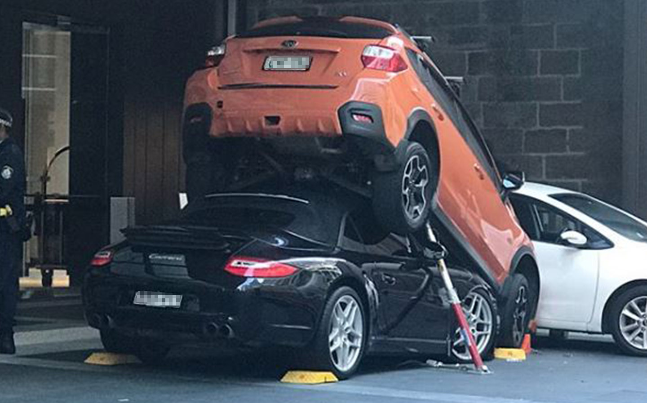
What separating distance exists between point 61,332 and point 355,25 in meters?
4.14

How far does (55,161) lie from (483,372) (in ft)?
26.0

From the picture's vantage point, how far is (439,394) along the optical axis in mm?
9992

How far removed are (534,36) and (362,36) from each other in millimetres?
7545

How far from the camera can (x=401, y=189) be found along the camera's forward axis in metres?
11.0

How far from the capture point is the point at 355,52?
36.3 feet

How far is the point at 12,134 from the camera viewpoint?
52.4ft

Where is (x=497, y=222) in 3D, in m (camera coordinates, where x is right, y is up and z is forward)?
(1.55, -0.18, 12.73)

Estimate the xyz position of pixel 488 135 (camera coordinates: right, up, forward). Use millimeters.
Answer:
(2151, 854, 18578)

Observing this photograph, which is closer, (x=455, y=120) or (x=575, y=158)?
(x=455, y=120)

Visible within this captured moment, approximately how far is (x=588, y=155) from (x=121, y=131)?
5878 mm

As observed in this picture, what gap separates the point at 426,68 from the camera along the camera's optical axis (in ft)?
38.8

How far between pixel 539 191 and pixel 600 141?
166 inches

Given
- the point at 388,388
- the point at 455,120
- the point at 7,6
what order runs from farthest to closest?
the point at 7,6 > the point at 455,120 > the point at 388,388

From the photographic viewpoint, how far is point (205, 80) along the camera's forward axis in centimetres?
1144

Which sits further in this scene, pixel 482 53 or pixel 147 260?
pixel 482 53

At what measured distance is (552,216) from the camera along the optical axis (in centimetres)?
1395

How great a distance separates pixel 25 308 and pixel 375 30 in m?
6.18

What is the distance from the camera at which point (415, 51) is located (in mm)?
11648

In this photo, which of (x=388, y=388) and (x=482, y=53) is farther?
(x=482, y=53)

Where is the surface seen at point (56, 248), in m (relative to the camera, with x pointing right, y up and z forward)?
(-3.30, -0.58, 17.59)

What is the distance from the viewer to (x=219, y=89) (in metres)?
11.3

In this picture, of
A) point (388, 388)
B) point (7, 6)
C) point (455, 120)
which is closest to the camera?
point (388, 388)
